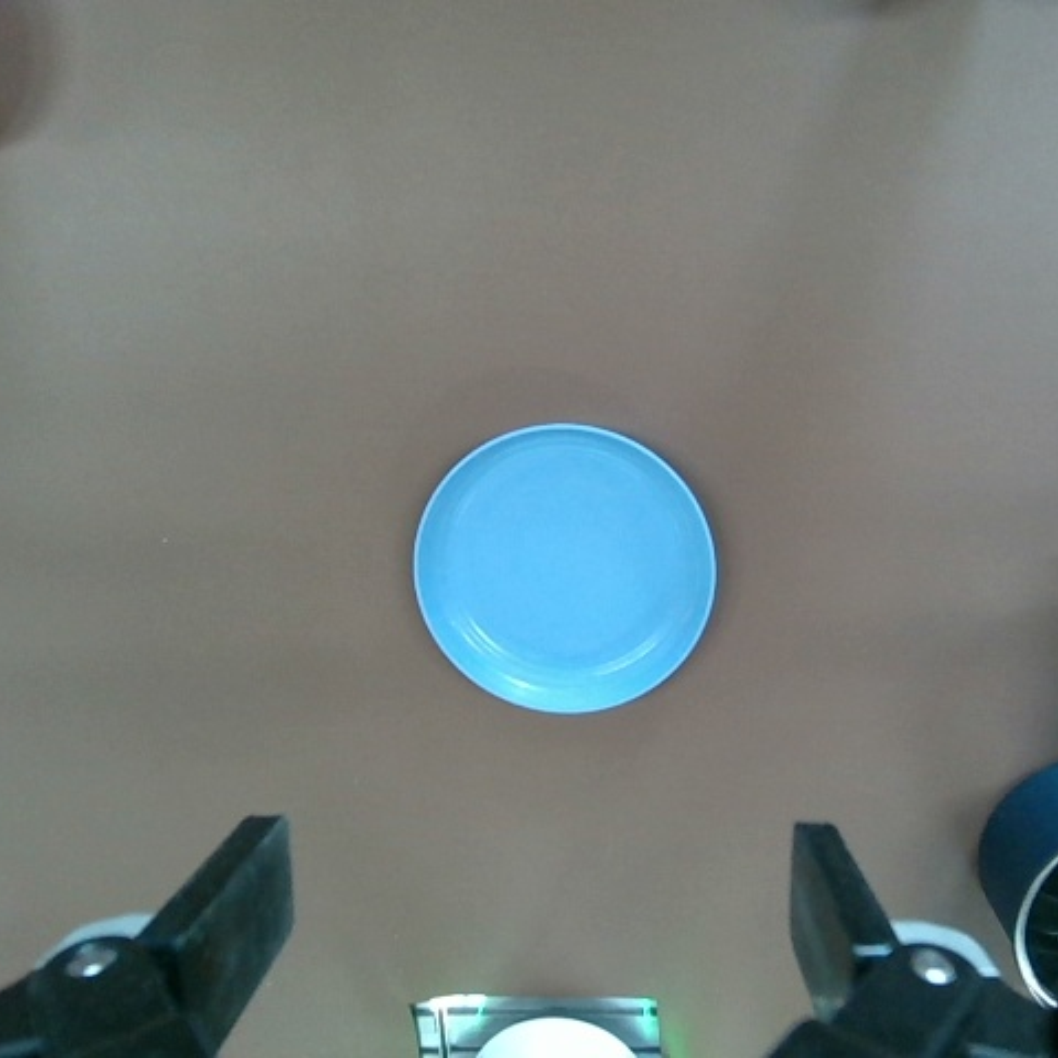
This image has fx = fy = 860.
Prompt: the blue plate, width
Response: Approx. 20.0 centimetres.

Prompt: Depth reading at the blue plate?
Response: Approx. 57.5 centimetres.

